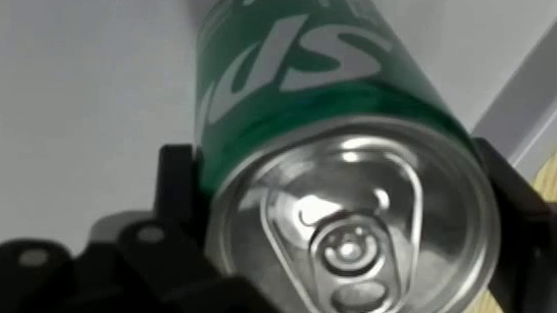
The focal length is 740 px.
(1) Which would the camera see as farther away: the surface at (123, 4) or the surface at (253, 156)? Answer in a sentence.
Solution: The surface at (123, 4) is deeper.
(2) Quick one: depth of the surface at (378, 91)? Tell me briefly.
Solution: Roughly 14.0 cm.
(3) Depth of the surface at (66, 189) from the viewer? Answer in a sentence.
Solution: I'd say 26.5 cm.
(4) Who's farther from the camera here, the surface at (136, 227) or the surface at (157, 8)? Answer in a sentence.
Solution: The farther one is the surface at (157, 8).
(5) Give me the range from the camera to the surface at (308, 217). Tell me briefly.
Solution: Estimated at 14.1 cm.
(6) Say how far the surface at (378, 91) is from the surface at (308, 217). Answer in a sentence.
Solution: That's roughly 2.7 cm.
